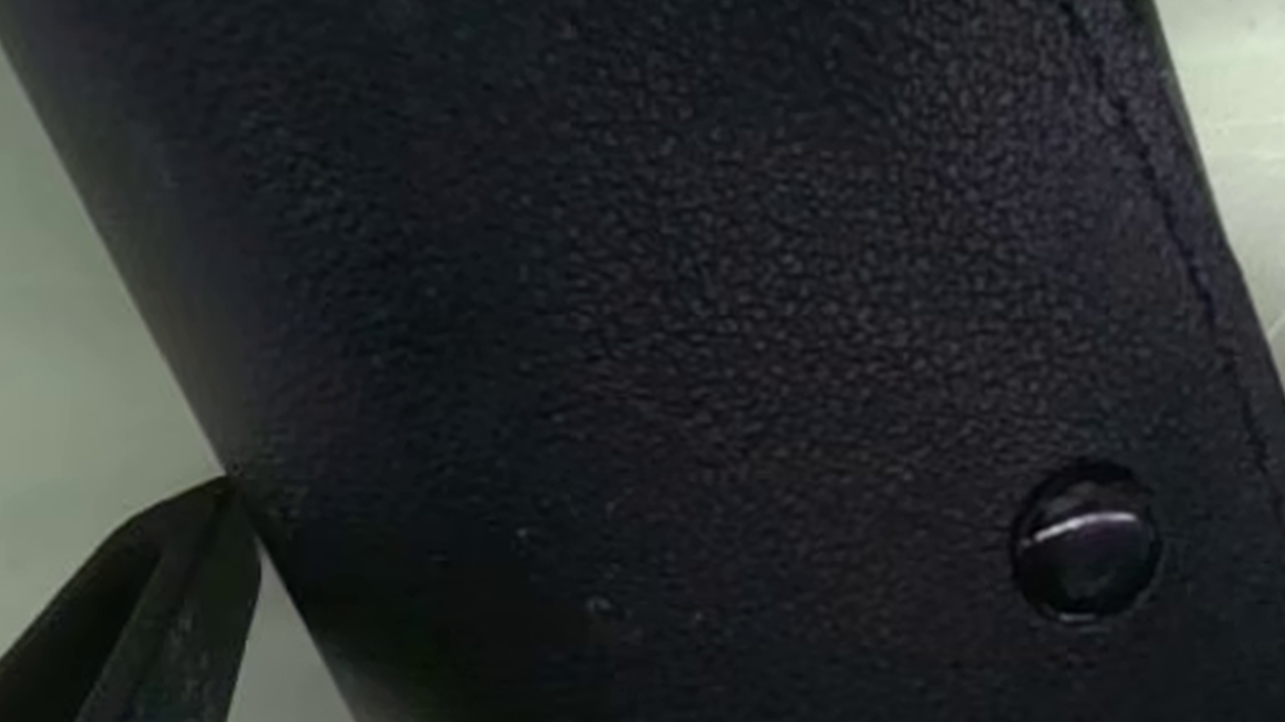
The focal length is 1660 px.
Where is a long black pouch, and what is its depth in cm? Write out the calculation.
Position in the image: (738, 503)
Edges: (322, 654), (1207, 187)
Size in the image = √((1207 - 322)² + (654 - 187)²) = 1001 px
True size ≈ 6.4 cm
Distance = focal length × true size / size in the image = 1660 × 6.4 / 1001 = 10.6 cm
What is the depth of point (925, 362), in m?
0.100
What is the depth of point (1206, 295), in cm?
10.3
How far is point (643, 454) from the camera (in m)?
0.098
